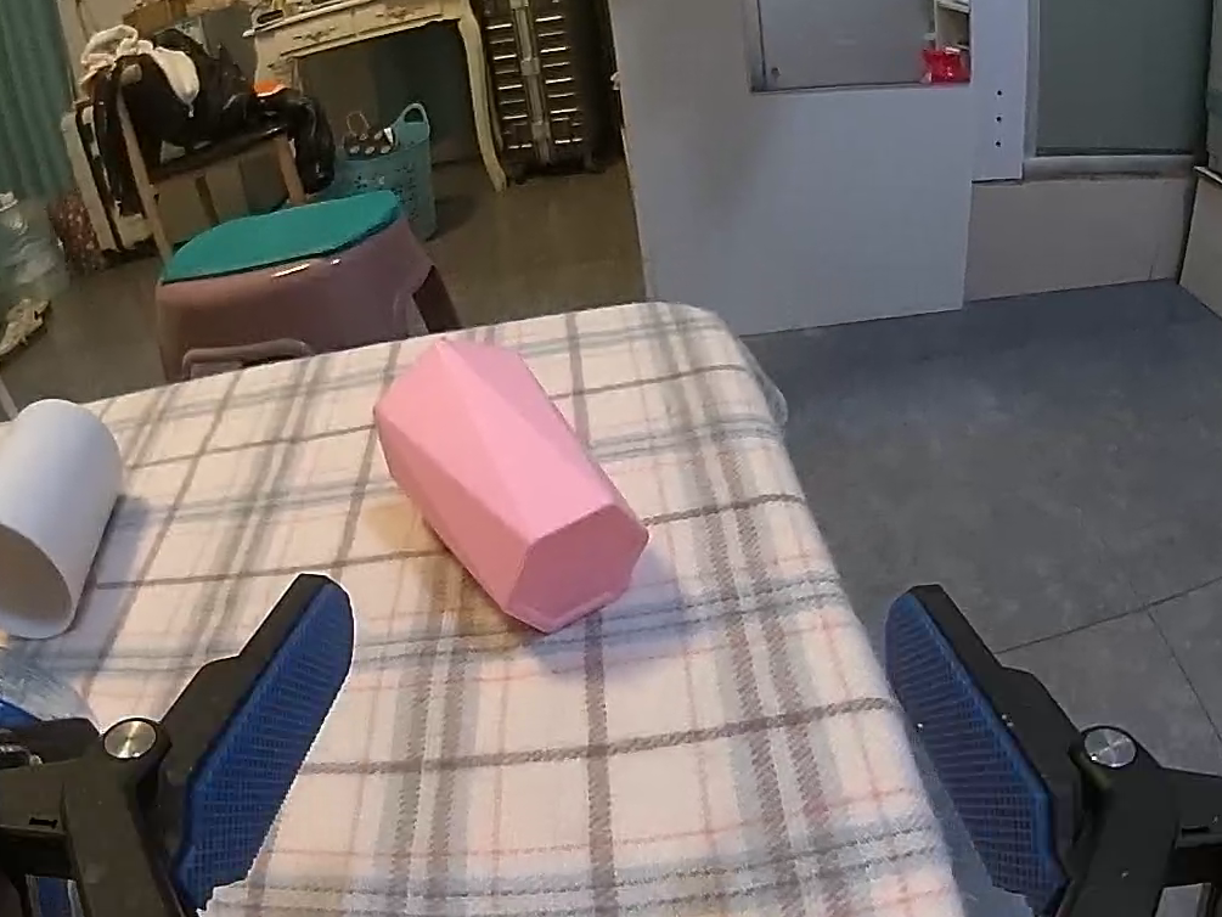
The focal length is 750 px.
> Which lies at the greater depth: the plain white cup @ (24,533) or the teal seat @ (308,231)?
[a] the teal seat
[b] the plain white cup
a
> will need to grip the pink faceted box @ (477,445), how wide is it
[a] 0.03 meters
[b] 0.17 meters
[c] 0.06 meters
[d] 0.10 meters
c
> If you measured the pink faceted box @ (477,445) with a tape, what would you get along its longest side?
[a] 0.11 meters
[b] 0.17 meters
a
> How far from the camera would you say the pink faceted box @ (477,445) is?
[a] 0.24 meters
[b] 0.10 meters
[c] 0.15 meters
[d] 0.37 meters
a
